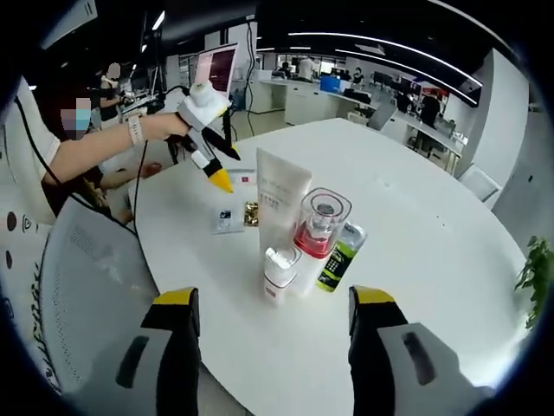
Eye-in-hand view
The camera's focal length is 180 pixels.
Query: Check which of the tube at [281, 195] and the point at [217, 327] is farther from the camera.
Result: The point at [217, 327]
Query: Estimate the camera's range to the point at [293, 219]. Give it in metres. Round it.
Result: 0.17 metres
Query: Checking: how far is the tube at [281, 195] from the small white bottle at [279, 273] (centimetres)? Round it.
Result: 7 centimetres
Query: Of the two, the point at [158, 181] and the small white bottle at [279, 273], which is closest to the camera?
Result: The small white bottle at [279, 273]
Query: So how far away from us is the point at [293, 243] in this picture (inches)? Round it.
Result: 7 inches
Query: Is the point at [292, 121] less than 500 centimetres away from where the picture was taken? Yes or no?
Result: Yes
